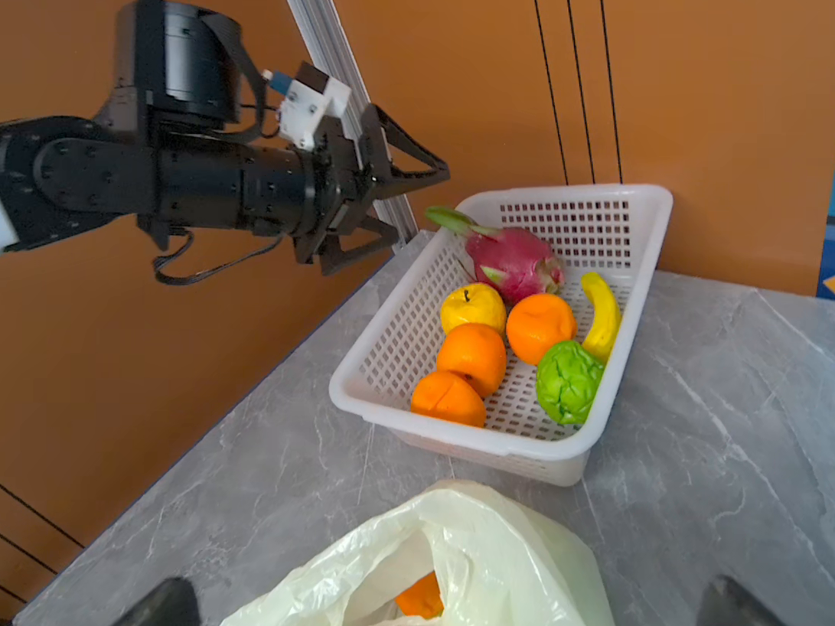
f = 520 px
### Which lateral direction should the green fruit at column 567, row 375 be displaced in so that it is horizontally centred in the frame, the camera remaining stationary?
Left

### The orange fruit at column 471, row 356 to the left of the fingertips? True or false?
False

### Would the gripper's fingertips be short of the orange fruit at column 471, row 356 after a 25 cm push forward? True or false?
True

